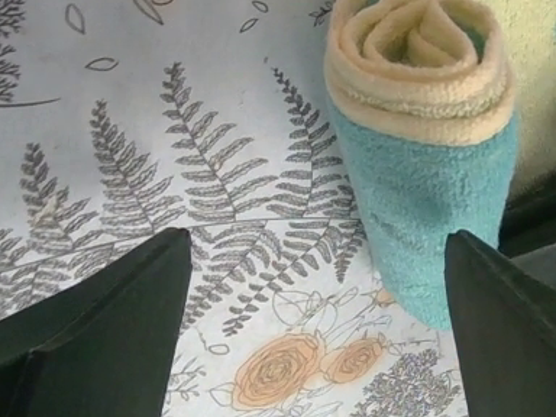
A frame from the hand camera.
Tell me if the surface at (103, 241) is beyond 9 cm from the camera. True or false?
True
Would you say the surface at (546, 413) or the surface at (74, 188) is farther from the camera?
surface at (74, 188)
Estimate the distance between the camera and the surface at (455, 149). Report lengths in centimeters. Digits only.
13.5
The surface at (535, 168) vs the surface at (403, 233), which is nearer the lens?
surface at (403, 233)
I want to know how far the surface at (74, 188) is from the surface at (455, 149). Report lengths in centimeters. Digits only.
9.3
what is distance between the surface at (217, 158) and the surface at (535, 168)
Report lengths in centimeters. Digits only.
11.1
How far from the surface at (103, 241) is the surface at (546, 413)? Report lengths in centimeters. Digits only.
12.4
